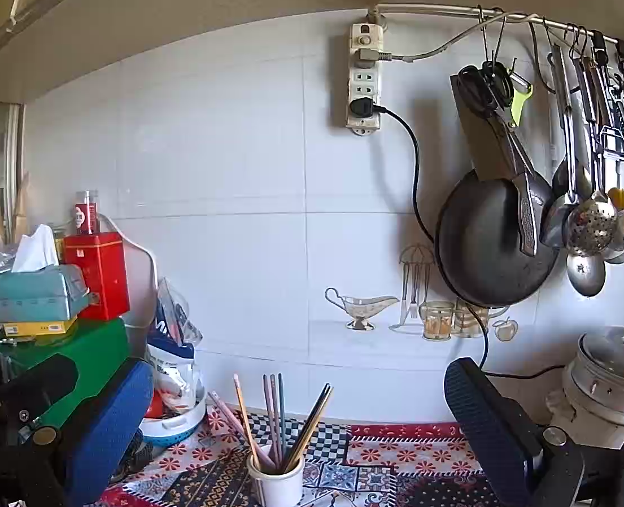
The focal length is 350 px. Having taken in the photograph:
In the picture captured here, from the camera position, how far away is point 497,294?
499mm

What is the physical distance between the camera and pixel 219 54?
0.594 metres

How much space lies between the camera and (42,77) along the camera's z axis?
23.32 inches

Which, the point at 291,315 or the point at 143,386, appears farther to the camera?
the point at 291,315

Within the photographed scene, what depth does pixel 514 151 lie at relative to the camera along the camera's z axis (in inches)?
16.71

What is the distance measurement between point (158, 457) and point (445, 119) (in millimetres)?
810

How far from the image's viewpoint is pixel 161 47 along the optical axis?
61.6 centimetres

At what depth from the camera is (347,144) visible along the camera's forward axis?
22.74 inches

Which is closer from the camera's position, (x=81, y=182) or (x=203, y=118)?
(x=203, y=118)

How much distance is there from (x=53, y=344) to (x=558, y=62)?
101.8cm

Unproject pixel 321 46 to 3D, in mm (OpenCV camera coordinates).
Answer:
(20, -376, 554)

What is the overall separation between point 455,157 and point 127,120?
0.675m

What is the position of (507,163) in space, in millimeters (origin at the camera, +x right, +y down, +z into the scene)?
(286, -133, 442)

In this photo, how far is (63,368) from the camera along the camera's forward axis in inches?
4.53

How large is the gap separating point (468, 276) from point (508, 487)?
0.476 metres

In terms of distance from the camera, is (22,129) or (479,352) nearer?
(479,352)

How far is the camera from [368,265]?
0.605 meters

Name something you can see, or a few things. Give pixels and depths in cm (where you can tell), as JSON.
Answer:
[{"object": "green box", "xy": [98, 349], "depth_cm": 59.9}, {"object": "black wok", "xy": [489, 246], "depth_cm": 47.5}, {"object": "rice cooker", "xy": [623, 388]}, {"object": "white ceramic cup", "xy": [277, 486], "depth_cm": 44.4}]
